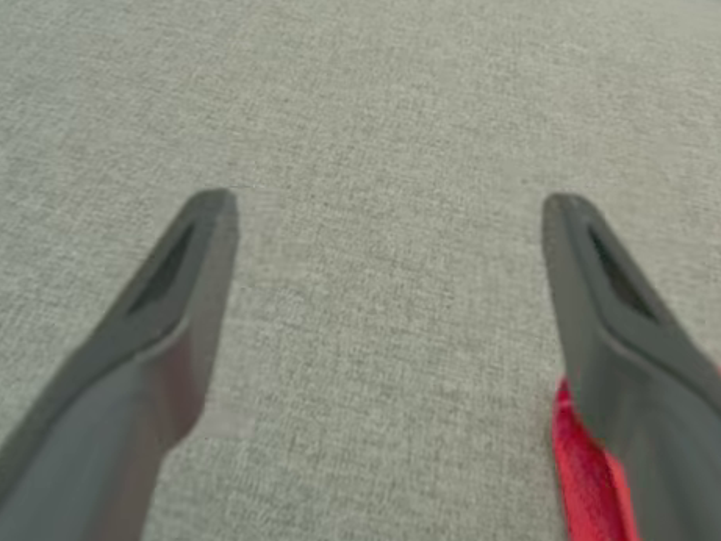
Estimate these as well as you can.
camera-to-point at (651, 369) distance - 7.8 cm
the point at (674, 415)-to-point at (568, 466) depth gap - 10.5 cm
Distance (the point at (111, 150), the point at (484, 496)) - 14.5 cm
proximity winner the point at (526, 17) vs the point at (684, 437) - The point at (684, 437)
the point at (484, 496) z distance from camera - 17.7 cm
the point at (111, 150) distance to camera - 23.1 cm
true distance the point at (568, 466) to the point at (651, 369) - 10.9 cm
the point at (674, 415) to the point at (684, 437) straight line - 0.2 cm
